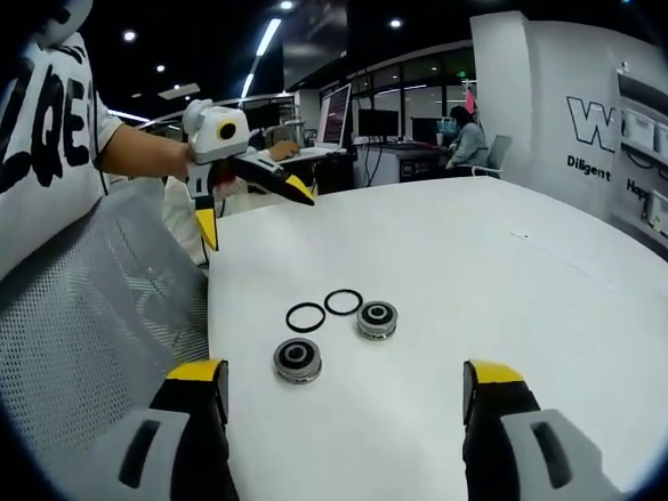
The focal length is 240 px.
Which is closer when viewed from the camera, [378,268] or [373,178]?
[378,268]

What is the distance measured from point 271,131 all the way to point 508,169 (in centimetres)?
305.0

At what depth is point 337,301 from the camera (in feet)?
0.93

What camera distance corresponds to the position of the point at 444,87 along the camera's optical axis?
8.265 feet

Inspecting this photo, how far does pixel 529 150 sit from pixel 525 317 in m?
2.09

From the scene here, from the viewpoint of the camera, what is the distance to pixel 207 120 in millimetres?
229

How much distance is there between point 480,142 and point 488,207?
1497mm

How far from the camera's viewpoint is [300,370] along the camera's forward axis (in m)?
0.18

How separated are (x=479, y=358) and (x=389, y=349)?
0.297 feet

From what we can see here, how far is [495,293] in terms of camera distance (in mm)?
263

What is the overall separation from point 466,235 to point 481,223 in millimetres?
97

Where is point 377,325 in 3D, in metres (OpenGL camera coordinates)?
(0.042, -0.073, -0.224)

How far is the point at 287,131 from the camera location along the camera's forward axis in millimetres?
3252

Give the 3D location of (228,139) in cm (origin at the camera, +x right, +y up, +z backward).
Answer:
(-13.3, 14.0, -26.2)

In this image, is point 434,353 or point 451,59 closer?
point 434,353

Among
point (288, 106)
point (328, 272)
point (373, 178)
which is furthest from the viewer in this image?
point (288, 106)

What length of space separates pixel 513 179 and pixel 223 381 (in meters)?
2.34

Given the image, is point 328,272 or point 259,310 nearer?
point 259,310

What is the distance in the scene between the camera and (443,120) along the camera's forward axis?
2.14 m

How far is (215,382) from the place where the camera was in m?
0.11

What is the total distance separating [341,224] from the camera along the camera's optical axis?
1.616 feet

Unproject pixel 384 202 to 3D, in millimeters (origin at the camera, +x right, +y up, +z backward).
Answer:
(129, 124, -606)

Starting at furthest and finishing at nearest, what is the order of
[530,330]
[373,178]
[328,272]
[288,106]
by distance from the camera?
[288,106]
[373,178]
[328,272]
[530,330]
